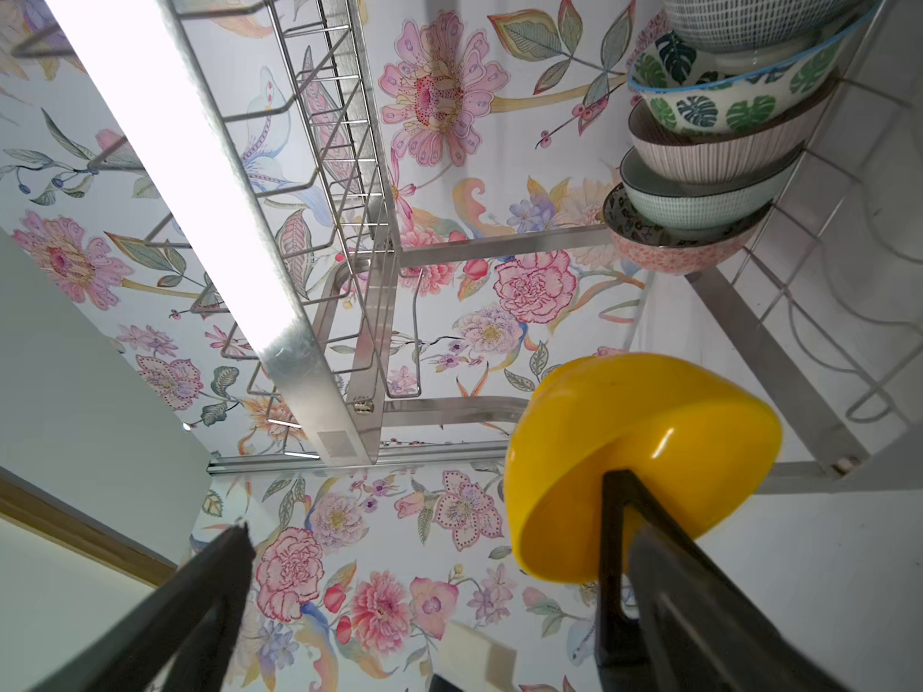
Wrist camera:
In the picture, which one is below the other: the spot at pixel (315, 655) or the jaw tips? The spot at pixel (315, 655)
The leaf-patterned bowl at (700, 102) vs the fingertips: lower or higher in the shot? Higher
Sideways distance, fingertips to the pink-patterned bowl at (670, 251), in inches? Right 7.1 inches
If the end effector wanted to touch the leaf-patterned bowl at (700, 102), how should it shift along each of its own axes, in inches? Right 6.4 inches, up 3.8 inches, forward 7.9 inches
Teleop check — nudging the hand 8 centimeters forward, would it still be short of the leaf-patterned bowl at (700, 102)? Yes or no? Yes
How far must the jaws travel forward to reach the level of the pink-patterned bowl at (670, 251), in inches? 8.6 inches
